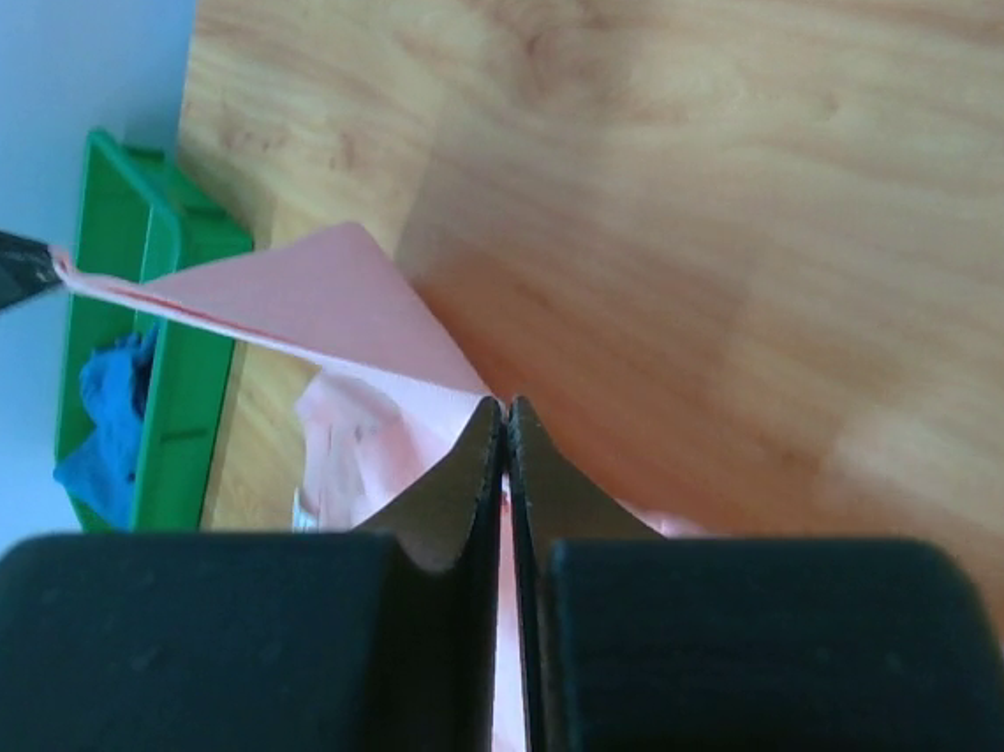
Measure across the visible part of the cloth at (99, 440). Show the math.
Physical size ~ 16.6 cm
Edge pixels: (90, 508), (114, 343)
Size in pixels = sqrt((114 - 90)**2 + (508 - 343)**2) = 167 px
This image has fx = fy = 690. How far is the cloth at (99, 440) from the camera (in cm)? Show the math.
Depth = focal length * physical size / size in pixels = 690 * 16.6 / 167 = 68.6 cm
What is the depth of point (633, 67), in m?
0.281
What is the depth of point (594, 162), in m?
0.296
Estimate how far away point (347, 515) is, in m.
0.431
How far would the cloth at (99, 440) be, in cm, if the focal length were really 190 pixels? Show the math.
Depth = focal length * physical size / size in pixels = 190 * 16.6 / 167 = 18.9 cm
